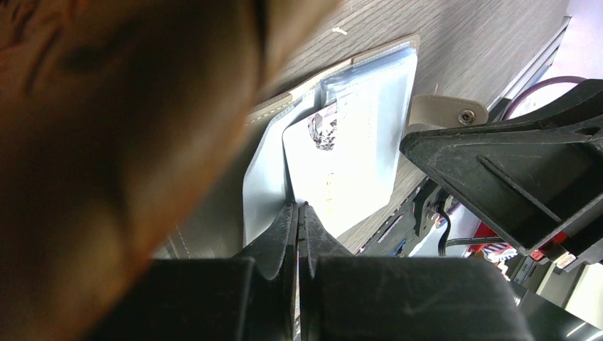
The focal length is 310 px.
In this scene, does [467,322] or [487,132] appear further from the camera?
[487,132]

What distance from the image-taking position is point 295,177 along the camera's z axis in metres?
0.141

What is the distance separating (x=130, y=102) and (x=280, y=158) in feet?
0.206

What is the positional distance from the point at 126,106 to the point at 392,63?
0.125 meters

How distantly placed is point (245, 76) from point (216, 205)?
51 millimetres

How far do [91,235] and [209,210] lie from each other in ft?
0.135

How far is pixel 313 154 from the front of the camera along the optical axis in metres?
0.143

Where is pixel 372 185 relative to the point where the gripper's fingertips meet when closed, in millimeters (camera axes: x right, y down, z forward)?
(48, -10, 47)

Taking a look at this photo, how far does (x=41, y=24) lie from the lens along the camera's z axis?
0.215 feet

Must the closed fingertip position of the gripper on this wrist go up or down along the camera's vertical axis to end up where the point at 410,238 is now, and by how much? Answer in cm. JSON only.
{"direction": "down", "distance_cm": 5.2}

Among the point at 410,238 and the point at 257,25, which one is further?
the point at 410,238

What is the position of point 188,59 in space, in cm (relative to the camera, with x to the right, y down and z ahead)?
(-3.3, -3.4, 9.0)

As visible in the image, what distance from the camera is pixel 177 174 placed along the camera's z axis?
103 mm

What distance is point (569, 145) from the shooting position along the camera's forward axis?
0.488 feet

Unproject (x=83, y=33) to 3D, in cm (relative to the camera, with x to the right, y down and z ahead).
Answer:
(-5.1, -3.3, 7.1)

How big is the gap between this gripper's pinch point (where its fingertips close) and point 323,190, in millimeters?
20

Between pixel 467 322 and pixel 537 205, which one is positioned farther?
pixel 537 205

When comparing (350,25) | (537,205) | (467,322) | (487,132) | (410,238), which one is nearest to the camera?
(467,322)

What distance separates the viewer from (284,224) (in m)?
0.111

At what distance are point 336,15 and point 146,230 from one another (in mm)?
109

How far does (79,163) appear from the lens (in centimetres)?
8.1

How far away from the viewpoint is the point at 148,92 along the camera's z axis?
8.6 centimetres

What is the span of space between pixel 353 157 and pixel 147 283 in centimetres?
14.2

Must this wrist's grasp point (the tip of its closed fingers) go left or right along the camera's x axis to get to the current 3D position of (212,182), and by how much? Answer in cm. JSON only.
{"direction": "left", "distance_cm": 3.1}

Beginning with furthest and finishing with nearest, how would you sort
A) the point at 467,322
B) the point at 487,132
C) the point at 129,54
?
the point at 487,132
the point at 129,54
the point at 467,322

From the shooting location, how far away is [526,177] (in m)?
0.156

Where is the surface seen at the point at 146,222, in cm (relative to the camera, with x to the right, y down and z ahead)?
(-5.1, 1.6, 10.2)
